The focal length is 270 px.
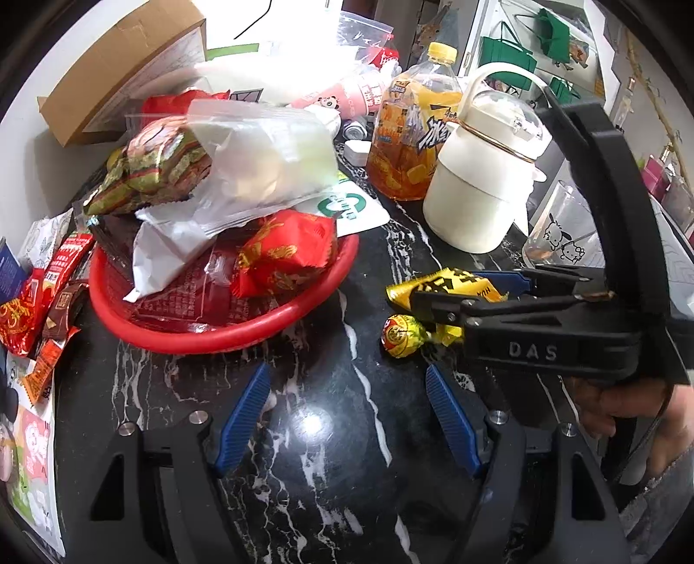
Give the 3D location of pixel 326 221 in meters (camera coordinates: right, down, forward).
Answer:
(-0.009, -0.035, 0.126)

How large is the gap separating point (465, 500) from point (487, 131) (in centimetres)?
26.8

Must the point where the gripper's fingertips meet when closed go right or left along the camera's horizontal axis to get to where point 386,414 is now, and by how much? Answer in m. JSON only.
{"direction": "right", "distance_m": 0.025}

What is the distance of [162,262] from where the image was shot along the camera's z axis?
0.107 metres

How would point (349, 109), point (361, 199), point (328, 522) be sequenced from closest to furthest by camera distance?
1. point (328, 522)
2. point (361, 199)
3. point (349, 109)

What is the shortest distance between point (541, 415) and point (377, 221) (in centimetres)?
19.5

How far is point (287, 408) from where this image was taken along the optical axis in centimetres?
14.0

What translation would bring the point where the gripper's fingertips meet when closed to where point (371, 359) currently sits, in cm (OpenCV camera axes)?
(1.7, 0.8, 3.8)

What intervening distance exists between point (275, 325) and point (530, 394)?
197 mm

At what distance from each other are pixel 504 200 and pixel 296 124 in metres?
0.184

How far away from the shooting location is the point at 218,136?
9.3 centimetres

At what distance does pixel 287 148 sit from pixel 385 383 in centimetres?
14.4

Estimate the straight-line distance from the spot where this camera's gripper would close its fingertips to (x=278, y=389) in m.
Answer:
0.048

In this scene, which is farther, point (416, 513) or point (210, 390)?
point (210, 390)

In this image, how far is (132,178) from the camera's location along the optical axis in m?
0.089

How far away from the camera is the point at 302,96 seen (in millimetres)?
382

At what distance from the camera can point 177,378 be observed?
5.34 inches

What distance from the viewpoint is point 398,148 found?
24.8 cm

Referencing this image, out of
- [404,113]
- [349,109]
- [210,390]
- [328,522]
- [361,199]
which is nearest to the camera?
[328,522]

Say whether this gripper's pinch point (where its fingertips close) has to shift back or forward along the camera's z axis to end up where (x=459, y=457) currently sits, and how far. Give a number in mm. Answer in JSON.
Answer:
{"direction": "back", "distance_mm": 63}

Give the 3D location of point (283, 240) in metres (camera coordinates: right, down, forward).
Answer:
(-0.027, -0.023, 0.111)

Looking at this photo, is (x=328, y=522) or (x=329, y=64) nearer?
(x=328, y=522)

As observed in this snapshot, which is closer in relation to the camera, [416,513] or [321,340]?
[416,513]

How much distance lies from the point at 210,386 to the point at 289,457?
0.062 metres

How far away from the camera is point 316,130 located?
124 millimetres

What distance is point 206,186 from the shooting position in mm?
109

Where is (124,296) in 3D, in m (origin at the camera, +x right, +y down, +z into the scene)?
(-0.121, 0.002, 0.109)
